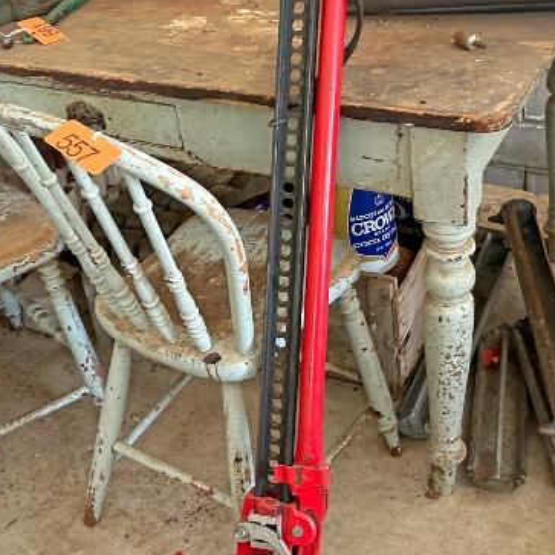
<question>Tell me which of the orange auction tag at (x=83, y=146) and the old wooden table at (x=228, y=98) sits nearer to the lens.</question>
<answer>the orange auction tag</answer>
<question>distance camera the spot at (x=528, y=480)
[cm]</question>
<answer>about 224.2cm</answer>
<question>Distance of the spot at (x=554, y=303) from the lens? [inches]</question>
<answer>about 94.8in</answer>
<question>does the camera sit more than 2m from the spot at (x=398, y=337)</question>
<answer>yep</answer>
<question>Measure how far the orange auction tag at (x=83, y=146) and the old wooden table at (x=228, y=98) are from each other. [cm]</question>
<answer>about 32.2cm</answer>
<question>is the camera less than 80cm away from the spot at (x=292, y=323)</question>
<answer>nope</answer>
